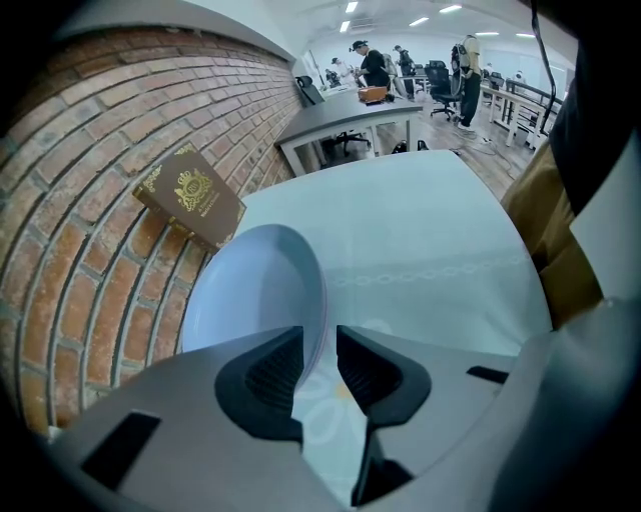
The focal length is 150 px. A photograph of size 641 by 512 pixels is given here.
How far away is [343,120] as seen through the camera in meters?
0.639

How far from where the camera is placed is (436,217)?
0.649ft

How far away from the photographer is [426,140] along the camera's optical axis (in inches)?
62.73

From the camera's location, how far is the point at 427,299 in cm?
15.2

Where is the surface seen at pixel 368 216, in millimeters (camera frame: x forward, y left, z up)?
(243, -81, 61)

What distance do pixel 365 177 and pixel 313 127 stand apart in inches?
26.04

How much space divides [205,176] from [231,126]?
386 millimetres

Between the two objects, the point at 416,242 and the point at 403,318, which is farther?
the point at 416,242

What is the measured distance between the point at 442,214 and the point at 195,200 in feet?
1.486

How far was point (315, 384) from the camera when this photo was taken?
0.470 feet

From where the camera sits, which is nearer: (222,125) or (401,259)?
(401,259)

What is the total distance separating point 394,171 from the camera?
0.915ft

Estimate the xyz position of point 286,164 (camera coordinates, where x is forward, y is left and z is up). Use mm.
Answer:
(889, 209, 573)

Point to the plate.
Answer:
[250,301]

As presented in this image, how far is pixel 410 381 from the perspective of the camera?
0.041m

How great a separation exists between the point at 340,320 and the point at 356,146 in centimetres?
259.7

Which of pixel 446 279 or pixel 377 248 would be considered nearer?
pixel 446 279

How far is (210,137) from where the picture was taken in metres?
0.361
